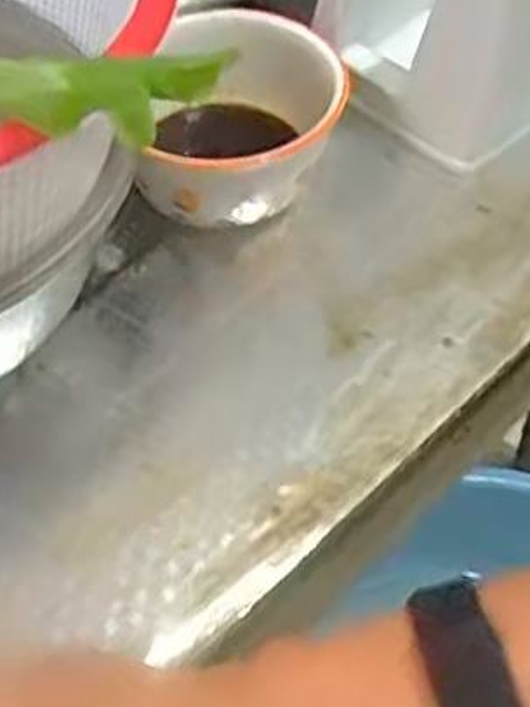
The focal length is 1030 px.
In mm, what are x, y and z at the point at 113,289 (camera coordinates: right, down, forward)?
(-71, -30, 476)

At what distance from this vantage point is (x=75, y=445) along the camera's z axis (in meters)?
0.422

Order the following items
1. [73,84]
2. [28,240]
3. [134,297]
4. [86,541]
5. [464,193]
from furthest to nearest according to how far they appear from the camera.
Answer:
[464,193]
[134,297]
[86,541]
[28,240]
[73,84]

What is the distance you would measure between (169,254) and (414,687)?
0.263m

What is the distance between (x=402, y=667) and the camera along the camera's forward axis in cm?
30.5

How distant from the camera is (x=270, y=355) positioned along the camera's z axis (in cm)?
45.9

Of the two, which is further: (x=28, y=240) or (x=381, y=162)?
(x=381, y=162)

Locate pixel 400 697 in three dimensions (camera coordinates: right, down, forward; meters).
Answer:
(0.039, 0.099, 0.300)

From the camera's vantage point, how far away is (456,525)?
2.513ft

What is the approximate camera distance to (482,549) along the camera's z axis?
2.499ft

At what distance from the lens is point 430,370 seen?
455 millimetres

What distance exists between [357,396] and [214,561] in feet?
0.332

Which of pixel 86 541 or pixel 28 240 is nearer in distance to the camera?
pixel 28 240

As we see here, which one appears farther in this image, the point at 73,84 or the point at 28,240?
the point at 28,240

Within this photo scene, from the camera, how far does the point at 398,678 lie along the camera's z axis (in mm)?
303

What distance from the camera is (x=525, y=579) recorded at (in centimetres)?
30.8

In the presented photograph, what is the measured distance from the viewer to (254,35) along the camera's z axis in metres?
0.510

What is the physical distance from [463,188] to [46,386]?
9.04 inches

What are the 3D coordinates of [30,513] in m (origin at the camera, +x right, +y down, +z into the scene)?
(-0.094, 0.065, 0.405)

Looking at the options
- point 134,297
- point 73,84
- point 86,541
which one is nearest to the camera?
point 73,84

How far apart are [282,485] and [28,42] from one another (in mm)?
232

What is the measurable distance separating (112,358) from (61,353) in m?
0.023

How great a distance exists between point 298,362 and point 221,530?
0.306 ft
